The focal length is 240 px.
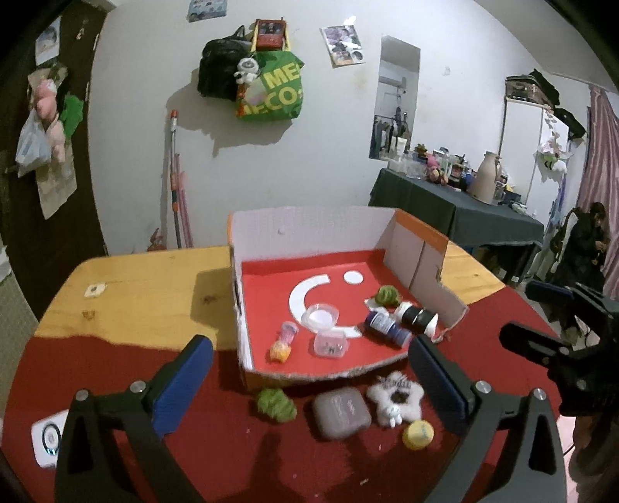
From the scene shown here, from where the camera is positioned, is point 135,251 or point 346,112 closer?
point 346,112

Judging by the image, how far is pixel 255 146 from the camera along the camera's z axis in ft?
3.757

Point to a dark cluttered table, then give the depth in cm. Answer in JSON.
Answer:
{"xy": [464, 217], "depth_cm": 84.8}

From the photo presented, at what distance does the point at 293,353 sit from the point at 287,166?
120.7 cm

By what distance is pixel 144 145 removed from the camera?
3.117 feet

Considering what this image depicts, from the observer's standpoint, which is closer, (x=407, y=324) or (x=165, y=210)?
(x=407, y=324)

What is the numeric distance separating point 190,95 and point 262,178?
2.168 ft

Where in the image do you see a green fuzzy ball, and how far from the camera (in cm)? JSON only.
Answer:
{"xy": [387, 296], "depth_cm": 32.2}

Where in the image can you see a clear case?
(330,344)

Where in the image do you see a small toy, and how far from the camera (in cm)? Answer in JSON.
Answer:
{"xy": [282, 344], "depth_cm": 24.0}

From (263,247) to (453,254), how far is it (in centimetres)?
46.5

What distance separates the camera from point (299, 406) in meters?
0.204

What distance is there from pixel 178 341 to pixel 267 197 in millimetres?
1183

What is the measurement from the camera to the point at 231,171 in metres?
1.186

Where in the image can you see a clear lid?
(319,315)

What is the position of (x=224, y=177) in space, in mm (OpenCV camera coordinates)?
(-475, -510, 1194)

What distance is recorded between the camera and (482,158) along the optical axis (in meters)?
1.425

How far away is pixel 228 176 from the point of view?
119.6cm

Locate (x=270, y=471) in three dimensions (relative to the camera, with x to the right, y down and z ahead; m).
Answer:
(-0.034, 0.172, 0.144)

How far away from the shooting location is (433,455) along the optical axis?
15.2cm

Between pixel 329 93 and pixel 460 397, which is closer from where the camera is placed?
pixel 460 397

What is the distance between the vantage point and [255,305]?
12.55 inches

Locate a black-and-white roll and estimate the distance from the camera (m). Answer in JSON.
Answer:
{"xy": [418, 318], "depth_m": 0.280}
